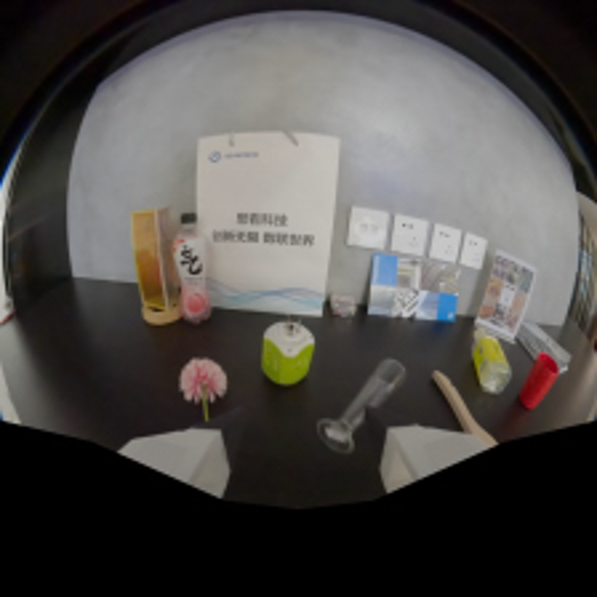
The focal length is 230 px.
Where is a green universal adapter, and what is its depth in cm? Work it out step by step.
Location: (286, 353)
Edge pixels: (262, 353), (313, 353)
Apparent size = 313 - 262 = 51 px
Physical size ≈ 6.4 cm
Distance from the camera = focal length · physical size / apparent size = 230 · 6.4 / 51 = 28.9 cm
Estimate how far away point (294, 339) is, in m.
0.277
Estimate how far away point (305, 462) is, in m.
0.199
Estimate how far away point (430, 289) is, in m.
0.493
